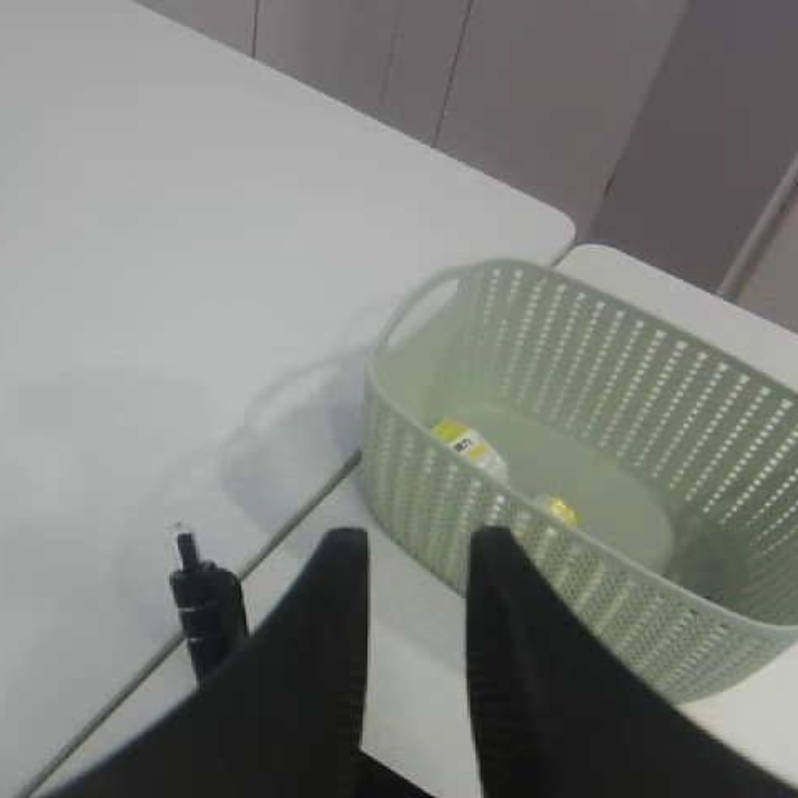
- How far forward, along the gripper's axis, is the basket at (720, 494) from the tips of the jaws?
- 28 centimeters
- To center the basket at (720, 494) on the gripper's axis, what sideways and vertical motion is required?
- right: 16 centimeters / down: 14 centimeters
